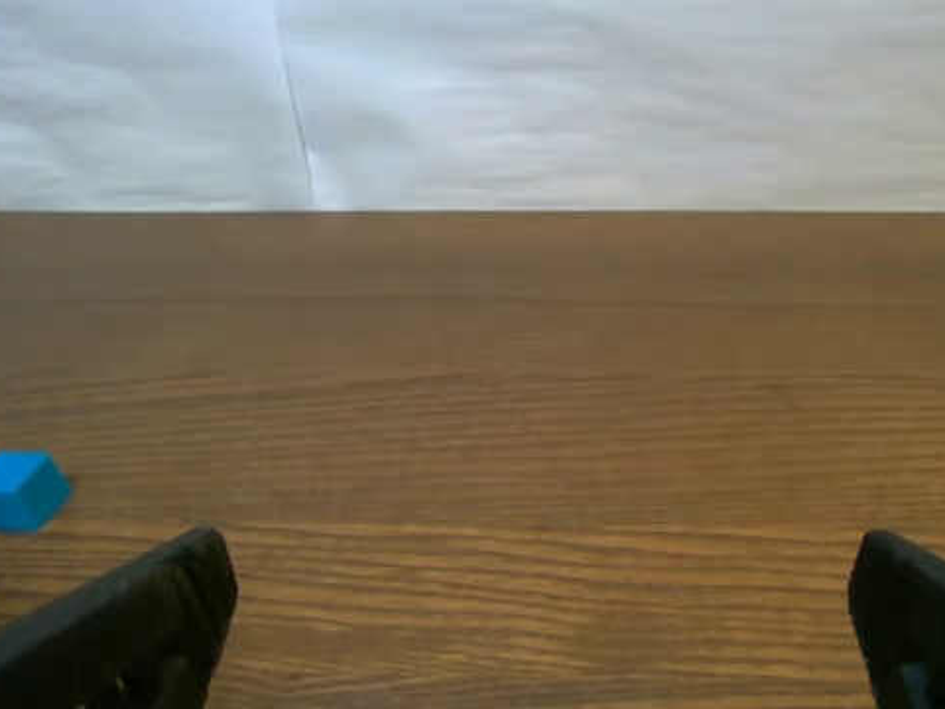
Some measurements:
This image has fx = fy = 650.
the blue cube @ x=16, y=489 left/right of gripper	Left
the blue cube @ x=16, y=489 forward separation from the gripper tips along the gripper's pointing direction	6.1 inches
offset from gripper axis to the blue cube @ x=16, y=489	9.6 inches to the left; 4.6 inches down
